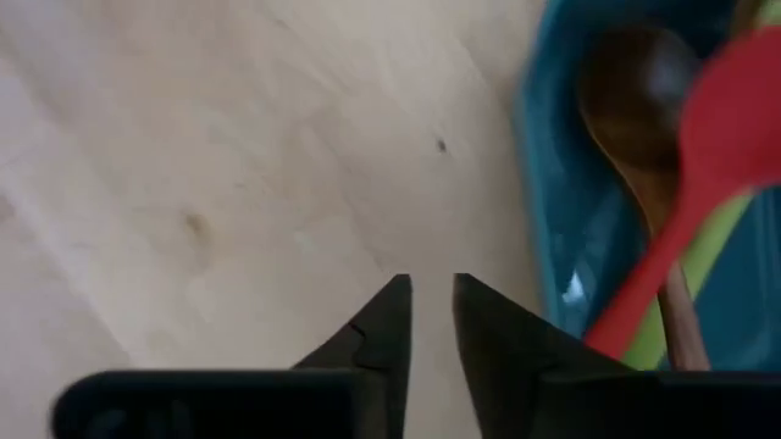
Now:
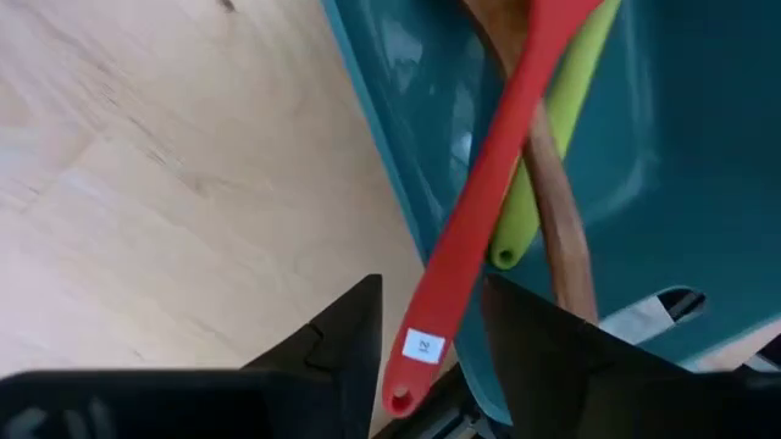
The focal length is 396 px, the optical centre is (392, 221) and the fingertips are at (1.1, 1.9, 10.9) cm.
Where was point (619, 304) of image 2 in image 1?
out of view
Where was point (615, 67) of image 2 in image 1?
[745, 245]
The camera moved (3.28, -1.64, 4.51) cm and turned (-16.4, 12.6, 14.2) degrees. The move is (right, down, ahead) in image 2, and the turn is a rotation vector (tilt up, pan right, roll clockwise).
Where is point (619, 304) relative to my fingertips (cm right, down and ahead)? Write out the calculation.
Same point in image 1: out of view, so can't triangulate
Depth by eye ~ 17.3 cm
Right of the camera = (x - centre x) * depth / focal length = (619 - 392) * 17.3 / 396 = 9.9 cm
Down from the camera = (y - centre y) * depth / focal length = (304 - 221) * 17.3 / 396 = 3.6 cm
From the fingertips = (right, down, depth) - fingertips = (9.9, 3.6, 17.3) - (1.1, 1.9, 10.9) = (8.8, 1.7, 6.4) cm
Between the fingers? no
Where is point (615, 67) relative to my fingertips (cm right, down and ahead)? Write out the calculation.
Same point in image 1: (745, 245)
Lens distortion: too large to triangulate
Depth by eye ~ 17.7 cm
Right of the camera ~ 10.1 cm
Down from the camera ~ -7.0 cm
From the fingertips = (right, down, depth) - fingertips = (10.1, -7.0, 17.7) - (1.1, 1.9, 10.9) = (9.0, -8.9, 6.8) cm
Between the fingers? no
